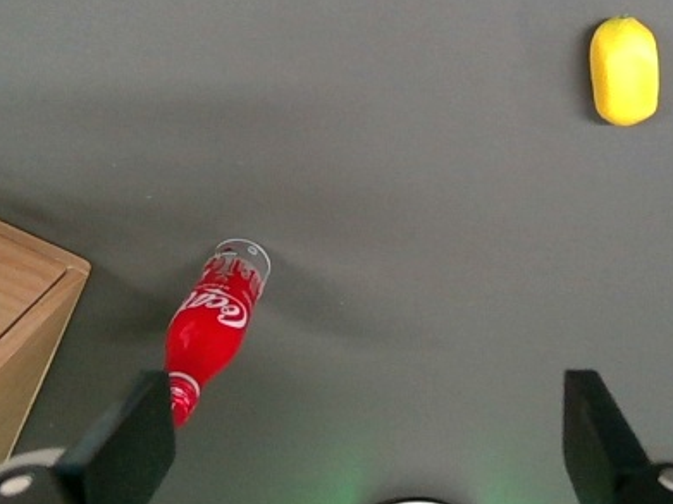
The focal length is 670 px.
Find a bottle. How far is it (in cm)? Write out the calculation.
Location: (209, 325)
Edge pixels: (178, 312), (237, 348)
Size in pixels = √((237 − 178)² + (348 − 312)²) = 69 px
True size ≈ 4.9 cm
Depth = focal length × true size ÷ size in pixels = 670 × 4.9 ÷ 69 = 47.6 cm
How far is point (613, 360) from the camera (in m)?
0.614
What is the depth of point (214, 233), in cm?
57.1
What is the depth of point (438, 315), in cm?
59.8
